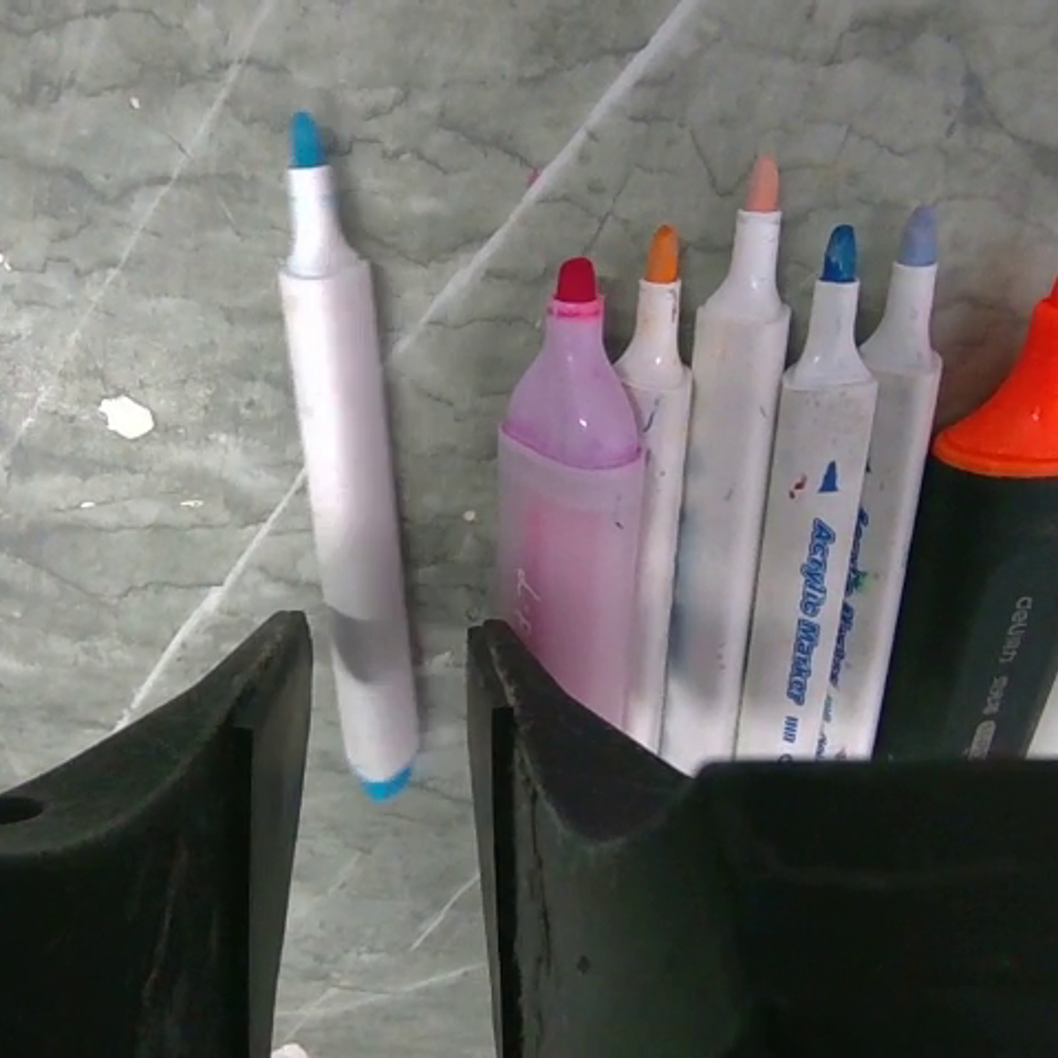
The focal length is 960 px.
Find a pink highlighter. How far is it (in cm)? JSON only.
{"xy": [569, 428], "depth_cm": 12.7}
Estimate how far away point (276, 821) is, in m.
0.112
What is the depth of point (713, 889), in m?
0.033
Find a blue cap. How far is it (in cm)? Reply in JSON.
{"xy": [920, 232], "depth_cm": 12.4}
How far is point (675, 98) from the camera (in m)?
0.123
